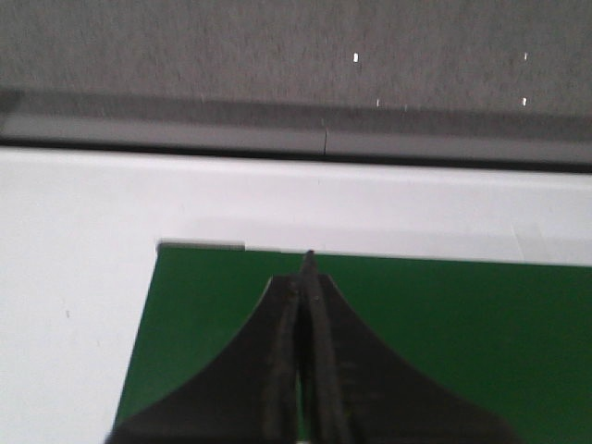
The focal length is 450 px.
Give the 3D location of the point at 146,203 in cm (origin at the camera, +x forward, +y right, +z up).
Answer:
(52.2, -17.2, -0.3)

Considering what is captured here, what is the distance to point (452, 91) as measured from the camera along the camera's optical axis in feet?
1.629

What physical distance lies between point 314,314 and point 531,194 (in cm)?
52.6

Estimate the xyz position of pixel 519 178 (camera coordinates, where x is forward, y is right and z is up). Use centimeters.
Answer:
(55.6, 27.1, 2.8)

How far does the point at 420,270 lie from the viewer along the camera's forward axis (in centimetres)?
39.8

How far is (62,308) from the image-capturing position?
17.48 inches

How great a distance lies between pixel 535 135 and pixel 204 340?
41.5cm

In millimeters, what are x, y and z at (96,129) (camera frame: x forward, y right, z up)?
(545, -239, 85)

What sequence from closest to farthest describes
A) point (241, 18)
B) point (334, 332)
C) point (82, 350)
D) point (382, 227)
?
point (334, 332) → point (82, 350) → point (241, 18) → point (382, 227)

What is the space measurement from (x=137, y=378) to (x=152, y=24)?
0.354 m

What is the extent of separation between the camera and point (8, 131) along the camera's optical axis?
0.557 m

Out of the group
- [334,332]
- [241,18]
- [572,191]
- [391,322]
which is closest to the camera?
[334,332]

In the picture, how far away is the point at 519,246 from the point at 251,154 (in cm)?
32.8

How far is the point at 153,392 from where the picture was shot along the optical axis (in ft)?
1.101

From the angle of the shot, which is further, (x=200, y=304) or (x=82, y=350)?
(x=82, y=350)

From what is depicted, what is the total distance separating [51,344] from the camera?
422 millimetres

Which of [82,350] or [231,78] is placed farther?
[231,78]

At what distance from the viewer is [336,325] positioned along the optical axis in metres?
0.087

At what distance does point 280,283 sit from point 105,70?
48.5cm

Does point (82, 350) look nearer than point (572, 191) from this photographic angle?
Yes

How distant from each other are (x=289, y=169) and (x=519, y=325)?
30.2 centimetres

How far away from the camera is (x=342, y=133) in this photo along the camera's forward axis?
52.8cm

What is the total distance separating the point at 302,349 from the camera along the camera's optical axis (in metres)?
0.104
